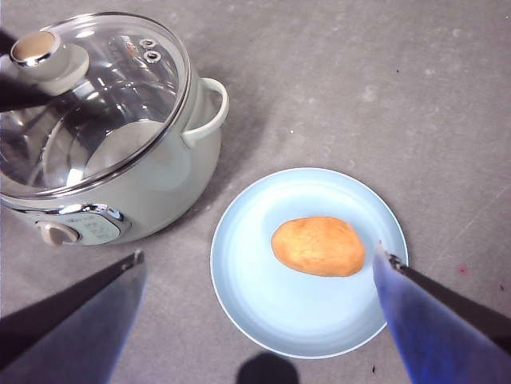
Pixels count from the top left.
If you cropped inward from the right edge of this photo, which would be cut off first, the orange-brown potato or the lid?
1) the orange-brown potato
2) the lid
1)
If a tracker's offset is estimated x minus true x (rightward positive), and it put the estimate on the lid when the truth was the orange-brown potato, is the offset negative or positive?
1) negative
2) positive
1)
